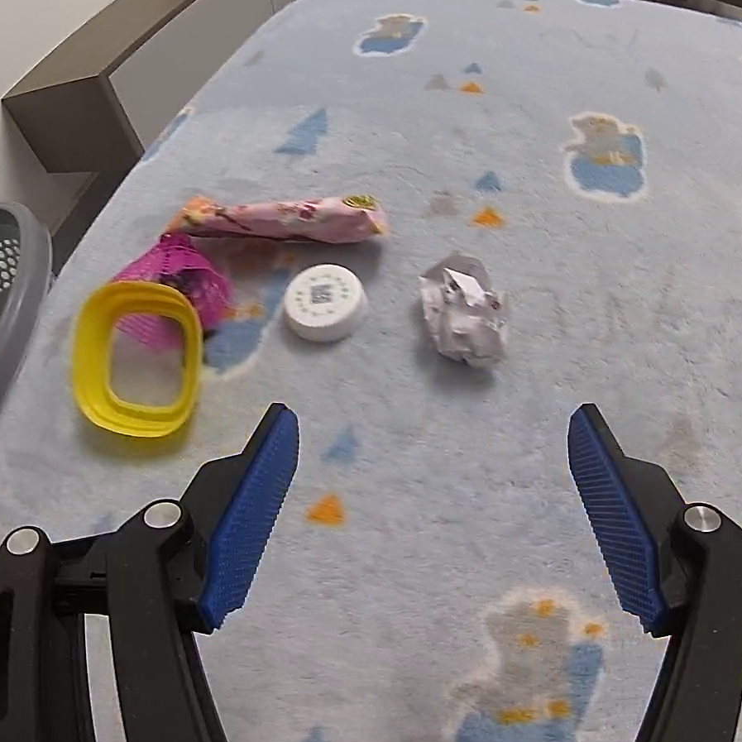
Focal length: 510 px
Q1. Determine the physical width of the crumpled paper ball.
A1. 37 mm

Q2. How much distance lies between the white round cap at (324, 301) and the crumpled paper ball at (463, 308), point to point?
A2. 69 mm

Q3. What is the distance between the camera and the crumpled paper ball?
A3. 216 mm

